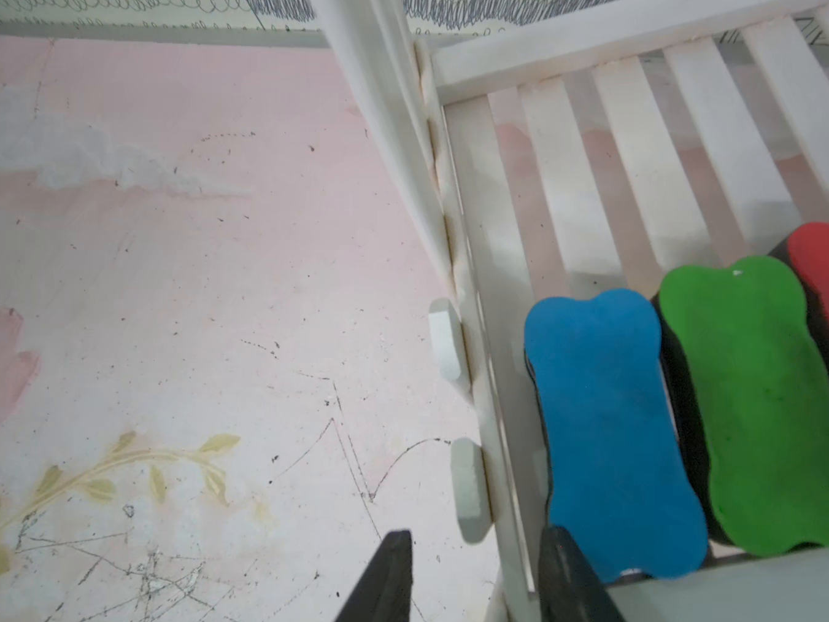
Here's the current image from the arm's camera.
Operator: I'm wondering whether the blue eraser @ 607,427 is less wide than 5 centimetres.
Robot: Yes
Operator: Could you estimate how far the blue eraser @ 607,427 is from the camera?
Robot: I'd estimate 10.9 centimetres.
